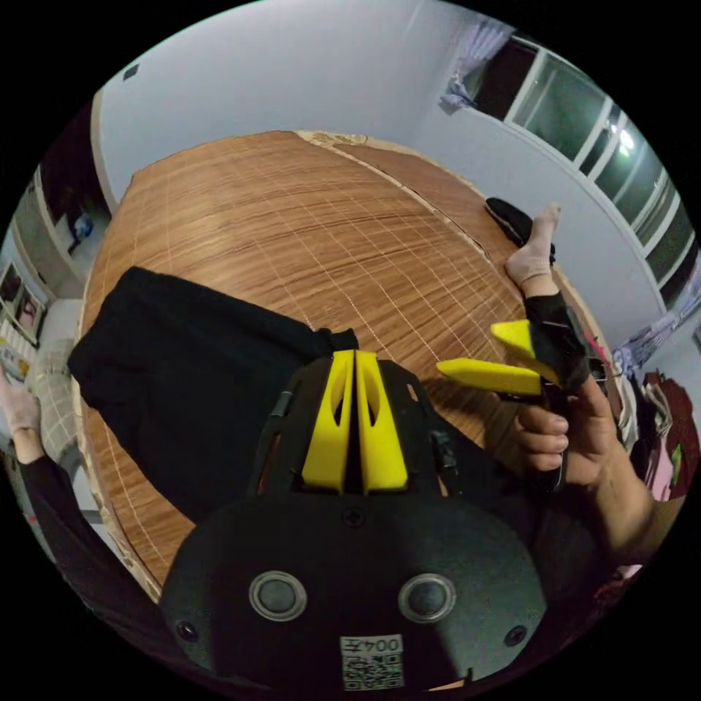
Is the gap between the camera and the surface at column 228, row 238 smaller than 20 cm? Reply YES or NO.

NO.

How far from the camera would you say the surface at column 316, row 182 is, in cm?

47.7

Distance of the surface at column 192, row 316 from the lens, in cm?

23.1

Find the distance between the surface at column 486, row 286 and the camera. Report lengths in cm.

44.3

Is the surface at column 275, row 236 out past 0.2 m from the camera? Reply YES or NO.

YES.

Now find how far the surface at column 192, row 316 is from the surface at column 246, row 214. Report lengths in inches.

11.6

